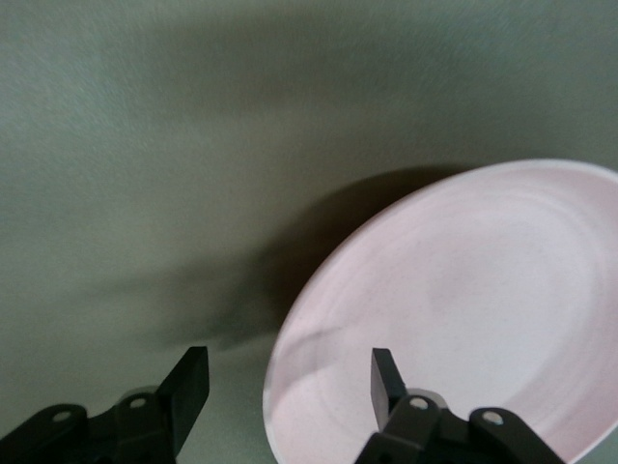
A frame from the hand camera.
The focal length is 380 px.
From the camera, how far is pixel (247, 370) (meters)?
~0.180 m
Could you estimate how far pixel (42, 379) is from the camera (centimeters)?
~16.4 cm
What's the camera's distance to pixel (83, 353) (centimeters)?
~16.2 cm
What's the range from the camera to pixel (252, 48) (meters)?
~0.128 m
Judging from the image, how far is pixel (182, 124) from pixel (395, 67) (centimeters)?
~8.1 cm
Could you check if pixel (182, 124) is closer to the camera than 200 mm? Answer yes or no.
yes
